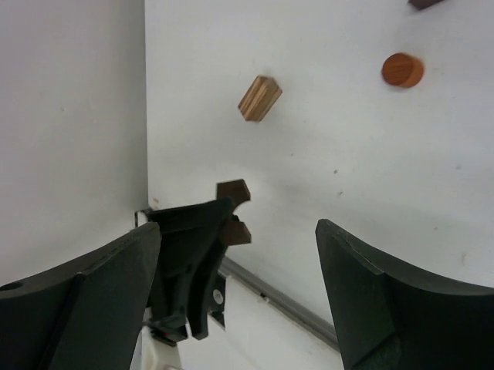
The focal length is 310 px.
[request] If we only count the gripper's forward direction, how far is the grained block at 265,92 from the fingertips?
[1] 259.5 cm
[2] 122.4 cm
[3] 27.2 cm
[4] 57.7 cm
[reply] 3
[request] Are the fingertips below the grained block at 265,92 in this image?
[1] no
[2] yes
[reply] 2
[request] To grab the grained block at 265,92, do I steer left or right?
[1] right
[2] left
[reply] 1
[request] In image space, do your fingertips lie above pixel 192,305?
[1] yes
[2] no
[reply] 1
